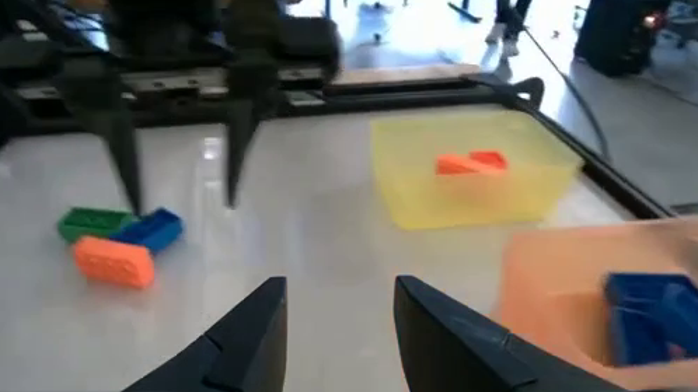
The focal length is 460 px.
In order to be centred horizontally, the orange block at pixel (112, 262) would have to be shifted to the right.
Measured along the camera's axes, the move that sends the green block at pixel (84, 221) to where the orange block at pixel (112, 262) is comes to 5.0cm right, 3.4cm down and 5.3cm back.
For it to be horizontally centred in the picture, the upended blue block at pixel (157, 228) would have to travel to the right.
